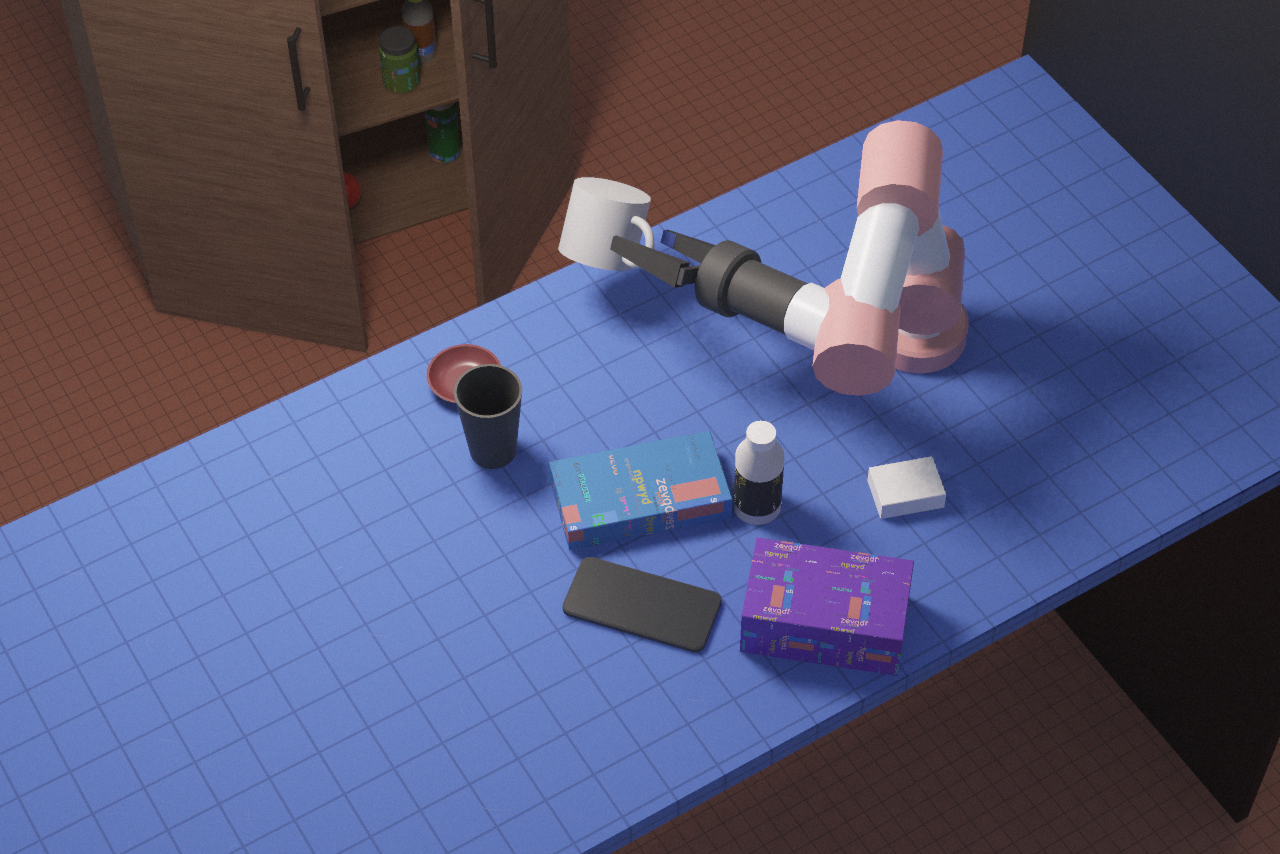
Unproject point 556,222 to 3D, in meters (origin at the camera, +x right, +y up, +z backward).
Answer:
(-0.139, 0.340, -4.078)

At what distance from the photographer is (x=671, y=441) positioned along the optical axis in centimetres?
260.3

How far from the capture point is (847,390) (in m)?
2.513

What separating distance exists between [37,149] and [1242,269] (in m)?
2.229

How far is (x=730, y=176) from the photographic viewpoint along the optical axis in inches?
162.98

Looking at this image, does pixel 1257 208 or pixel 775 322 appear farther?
pixel 1257 208

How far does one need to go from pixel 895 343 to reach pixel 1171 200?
1.780 ft

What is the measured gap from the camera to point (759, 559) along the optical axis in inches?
97.31

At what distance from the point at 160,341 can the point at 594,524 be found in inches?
62.27

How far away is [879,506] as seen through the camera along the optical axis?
101.44 inches

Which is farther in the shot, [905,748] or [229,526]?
[905,748]

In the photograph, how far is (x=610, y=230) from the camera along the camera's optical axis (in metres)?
2.647

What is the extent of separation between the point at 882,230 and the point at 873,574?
35.1 centimetres

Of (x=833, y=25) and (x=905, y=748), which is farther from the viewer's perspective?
(x=833, y=25)

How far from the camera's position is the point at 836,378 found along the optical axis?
2.500 meters

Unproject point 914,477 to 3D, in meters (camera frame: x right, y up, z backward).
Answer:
(0.289, -0.053, -2.585)

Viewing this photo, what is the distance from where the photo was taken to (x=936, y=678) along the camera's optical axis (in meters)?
3.536
